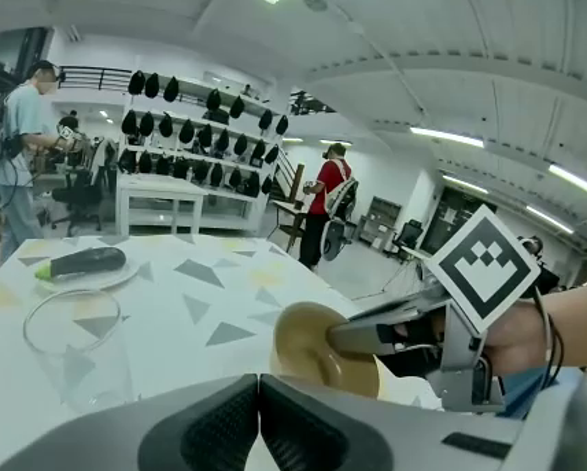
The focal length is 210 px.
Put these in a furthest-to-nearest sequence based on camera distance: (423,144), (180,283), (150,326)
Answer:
1. (423,144)
2. (180,283)
3. (150,326)

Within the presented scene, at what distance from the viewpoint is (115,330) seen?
0.19m

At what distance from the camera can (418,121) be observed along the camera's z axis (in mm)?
3459

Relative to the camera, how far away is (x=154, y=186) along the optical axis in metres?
1.15

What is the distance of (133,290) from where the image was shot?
0.27m

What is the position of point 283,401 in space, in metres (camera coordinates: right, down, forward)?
(-0.002, 0.072, 0.074)

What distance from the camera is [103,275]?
10.22 inches

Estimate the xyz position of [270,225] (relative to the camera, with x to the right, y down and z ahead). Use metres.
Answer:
(-0.380, -0.168, 3.551)

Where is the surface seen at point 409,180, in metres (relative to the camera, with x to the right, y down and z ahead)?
(2.662, -1.304, 4.645)

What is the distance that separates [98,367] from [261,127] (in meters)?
2.89

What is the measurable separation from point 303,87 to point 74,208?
12.215ft

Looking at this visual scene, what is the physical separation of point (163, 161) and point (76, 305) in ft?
7.46

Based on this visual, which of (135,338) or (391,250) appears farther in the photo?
(391,250)

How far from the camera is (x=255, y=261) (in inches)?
20.83

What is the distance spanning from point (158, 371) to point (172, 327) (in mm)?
75

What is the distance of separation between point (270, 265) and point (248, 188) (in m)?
2.48

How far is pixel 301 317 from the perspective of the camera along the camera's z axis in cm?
20.1

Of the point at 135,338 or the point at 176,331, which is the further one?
the point at 176,331

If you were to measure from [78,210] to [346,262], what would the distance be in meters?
3.92

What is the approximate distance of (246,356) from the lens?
23.5 centimetres

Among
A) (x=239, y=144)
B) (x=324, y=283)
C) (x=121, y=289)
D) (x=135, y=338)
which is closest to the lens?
(x=135, y=338)

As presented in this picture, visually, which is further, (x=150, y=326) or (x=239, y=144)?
(x=239, y=144)

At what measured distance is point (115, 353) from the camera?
0.16 m
